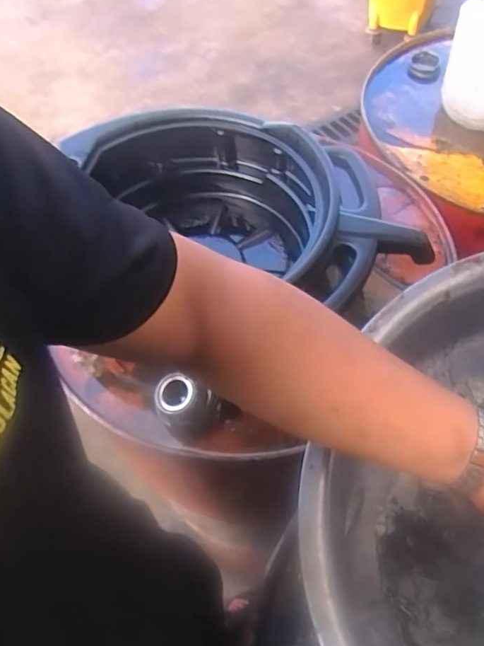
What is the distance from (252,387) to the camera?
37.2 centimetres

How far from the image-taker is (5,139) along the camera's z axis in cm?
26.0

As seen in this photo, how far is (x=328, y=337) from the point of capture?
0.358 m

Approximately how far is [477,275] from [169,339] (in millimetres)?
316

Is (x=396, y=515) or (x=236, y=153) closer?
(x=396, y=515)

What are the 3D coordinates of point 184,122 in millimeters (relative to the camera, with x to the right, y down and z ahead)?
(-73, -274, 743)

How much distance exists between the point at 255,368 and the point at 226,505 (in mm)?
542

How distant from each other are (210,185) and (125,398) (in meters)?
0.350

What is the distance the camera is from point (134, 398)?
25.73 inches

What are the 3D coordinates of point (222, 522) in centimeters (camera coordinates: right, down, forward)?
(-2.6, 32.2, 83.0)

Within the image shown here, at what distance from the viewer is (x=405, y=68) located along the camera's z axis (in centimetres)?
100.9

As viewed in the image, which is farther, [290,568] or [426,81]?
[426,81]

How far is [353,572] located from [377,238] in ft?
1.185

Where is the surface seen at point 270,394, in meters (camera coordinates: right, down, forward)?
(0.022, 0.052, 0.370)

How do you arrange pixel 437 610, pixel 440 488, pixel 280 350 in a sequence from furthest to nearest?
pixel 440 488, pixel 437 610, pixel 280 350

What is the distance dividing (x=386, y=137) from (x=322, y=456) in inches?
26.43

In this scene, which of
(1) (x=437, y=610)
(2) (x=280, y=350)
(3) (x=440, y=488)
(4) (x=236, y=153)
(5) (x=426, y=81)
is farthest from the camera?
(5) (x=426, y=81)

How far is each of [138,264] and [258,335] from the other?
97 mm

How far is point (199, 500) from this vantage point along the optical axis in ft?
2.756

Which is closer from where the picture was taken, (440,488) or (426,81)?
(440,488)

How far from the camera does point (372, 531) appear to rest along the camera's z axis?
507 mm

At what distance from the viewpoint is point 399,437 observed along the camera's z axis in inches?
14.17

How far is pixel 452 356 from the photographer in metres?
0.562
